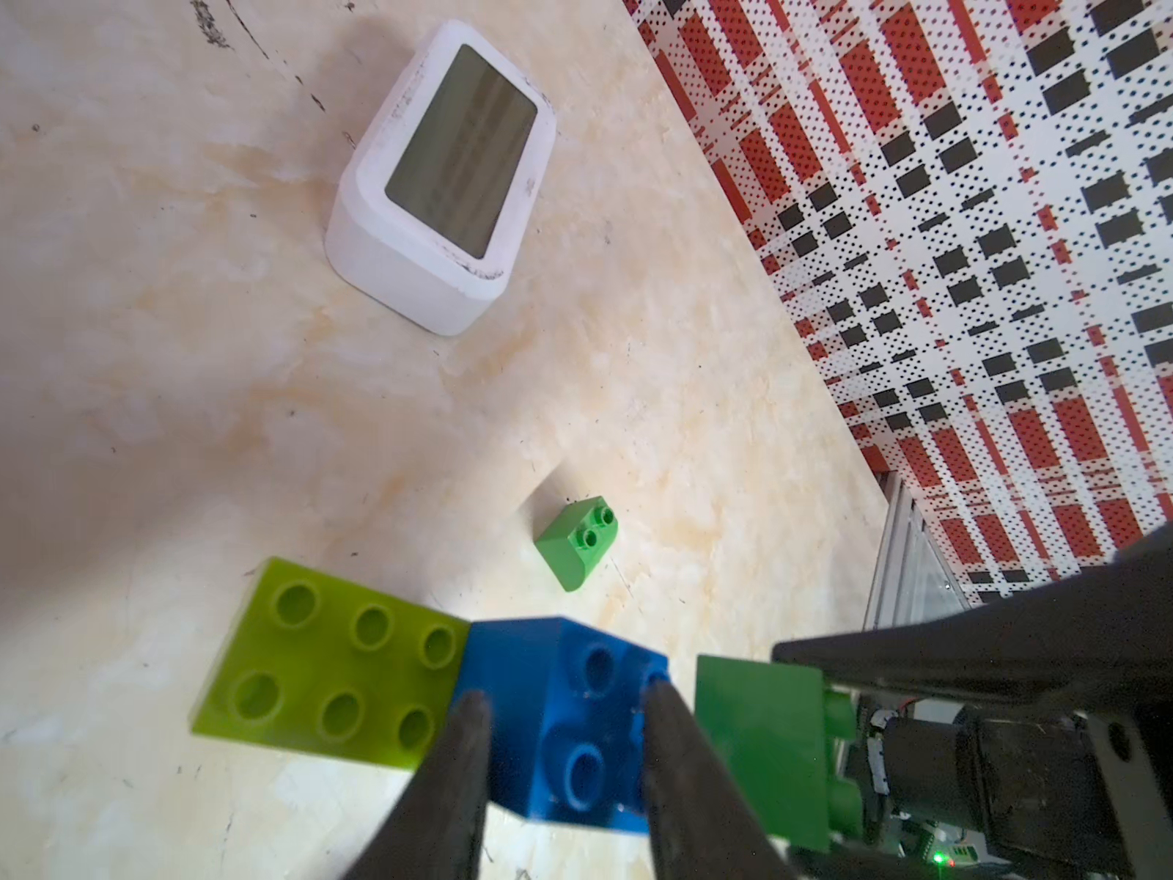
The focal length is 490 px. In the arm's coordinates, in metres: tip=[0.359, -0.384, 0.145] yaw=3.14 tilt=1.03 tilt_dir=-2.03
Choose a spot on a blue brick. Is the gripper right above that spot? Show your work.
Blue brick: pixel (569, 724)
Where the gripper would land: (563, 714)
Error right in the picture ≈ -0.003 m
Error up in the picture ≈ -0.001 m
Picture right, in the arm's axes = (cos(yaw), sin(yaw)) = (cos(3.14), sin(3.14)) = (-1.000, 0.002)
Picture up, in the arm's axes = (-sin(yaw), cos(yaw)) = (-0.002, -1.000)
Move = error right * picture right + error up * picture up = -0.003 * (-1.000, 0.002) + (-0.001) * (-0.002, -1.000) = (0.003, 0.001) m
Goal = tip + move = (0.359, -0.384) + (0.003, 0.001) = (0.362, -0.383) m
Distance to move = sqrt(0.003^2 + 0.001^2) = 0.003 m
Lined up (within 0.02 m)? 0.003 < 0.02, so yes
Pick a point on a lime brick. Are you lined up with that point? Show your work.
Lime brick: pixel (331, 671)
Where the gripper would land: (563, 714)
Error right in the picture ≈ -0.037 m
Error up in the picture ≈ 0.008 m
Picture right, in the arm's axes = (cos(yaw), sin(yaw)) = (cos(3.14), sin(3.14)) = (-1.000, 0.002)
Picture up, in the arm's axes = (-sin(yaw), cos(yaw)) = (-0.002, -1.000)
Move = error right * picture right + error up * picture up = -0.037 * (-1.000, 0.002) + 0.008 * (-0.002, -1.000) = (0.037, -0.008) m
Goal = tip + move = (0.359, -0.384) + (0.037, -0.008) = (0.396, -0.392) m
Distance to move = sqrt(0.037^2 + (-0.008)^2) = 0.038 m
Lined up (within 0.02 m)? 0.038 >= 0.02, so no
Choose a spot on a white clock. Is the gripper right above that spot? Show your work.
White clock: pixel (438, 176)
Where the gripper would land: (563, 714)
Error right in the picture ≈ -0.014 m
Error up in the picture ≈ 0.191 m
Picture right, in the arm's axes = (cos(yaw), sin(yaw)) = (cos(3.14), sin(3.14)) = (-1.000, 0.002)
Picture up, in the arm's axes = (-sin(yaw), cos(yaw)) = (-0.002, -1.000)
Move = error right * picture right + error up * picture up = -0.014 * (-1.000, 0.002) + 0.191 * (-0.002, -1.000) = (0.014, -0.191) m
Goal = tip + move = (0.359, -0.384) + (0.014, -0.191) = (0.373, -0.575) m
Distance to move = sqrt(0.014^2 + (-0.191)^2) = 0.192 m
Lined up (within 0.02 m)? 0.192 >= 0.02, so no
